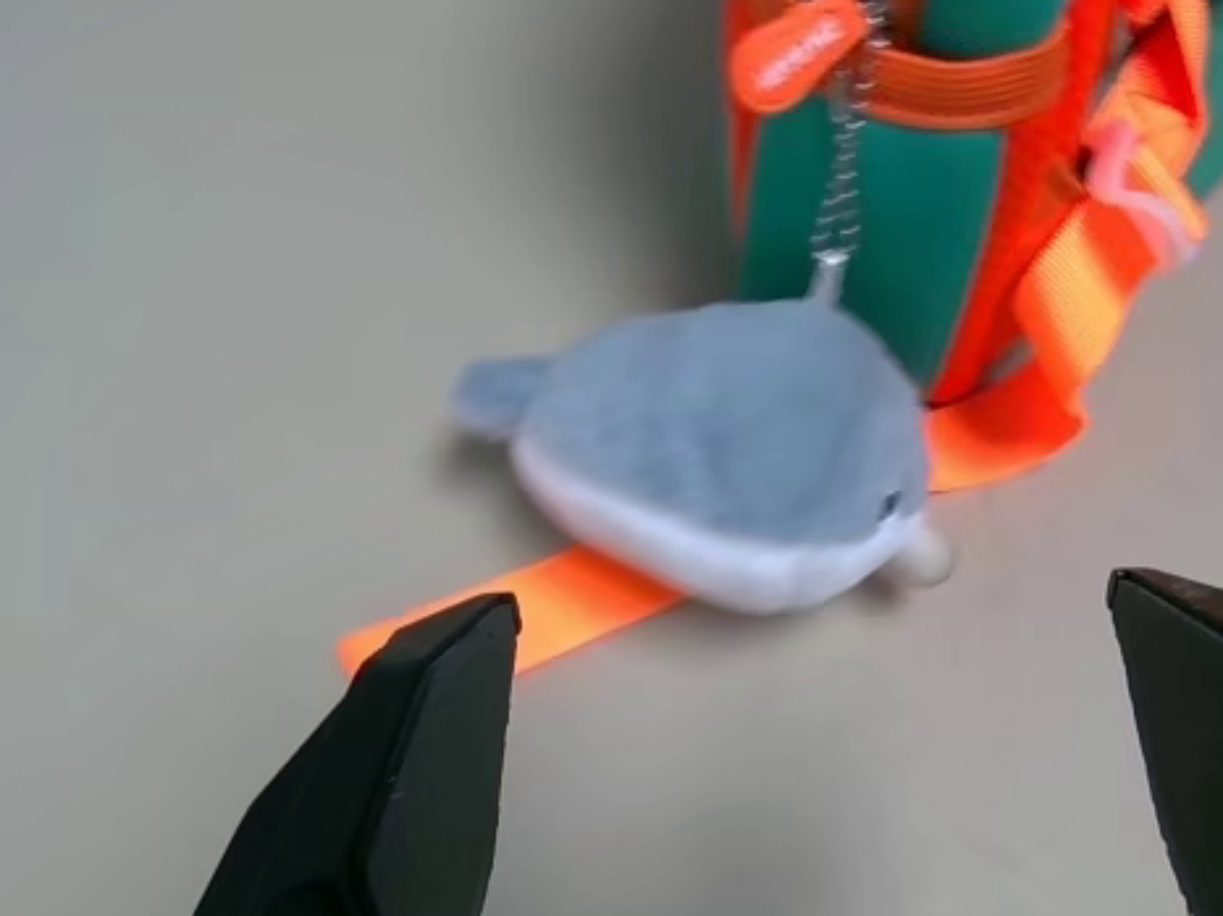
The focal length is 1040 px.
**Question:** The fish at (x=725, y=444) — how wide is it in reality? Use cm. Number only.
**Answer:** 8.0

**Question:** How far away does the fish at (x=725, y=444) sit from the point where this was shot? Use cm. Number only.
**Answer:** 20.9

